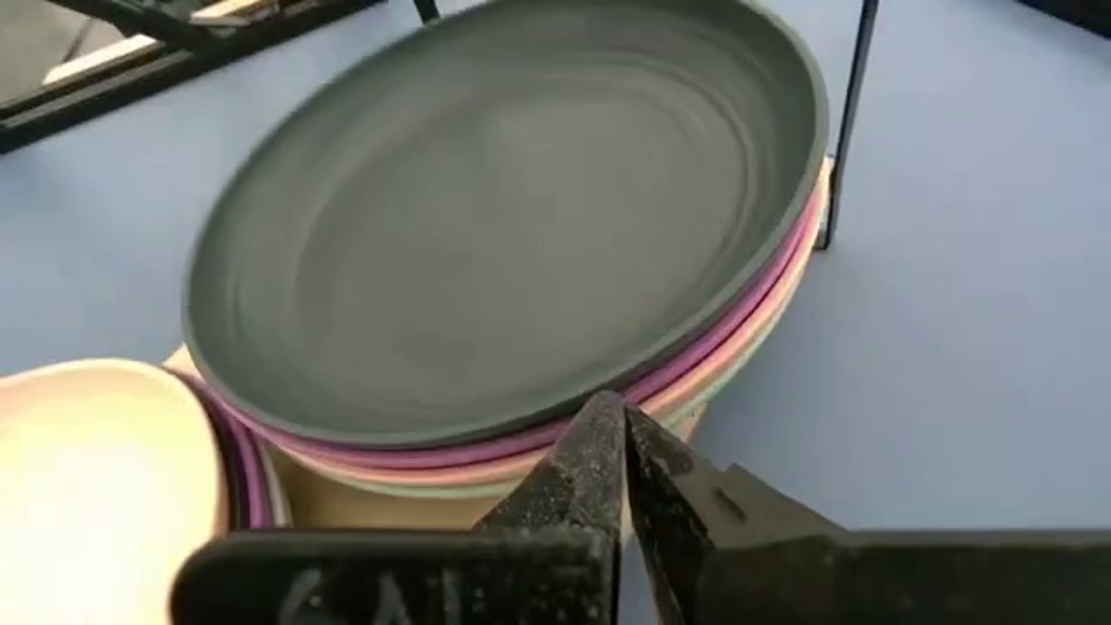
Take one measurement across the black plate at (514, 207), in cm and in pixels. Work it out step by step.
Physical size ≈ 18.6 cm
Opposite edges: (205, 375), (810, 56)
Size in the image = √((810 − 205)² + (375 − 56)²) = 684 px
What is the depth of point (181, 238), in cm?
35.6
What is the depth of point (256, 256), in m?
0.194
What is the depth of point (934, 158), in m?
0.256
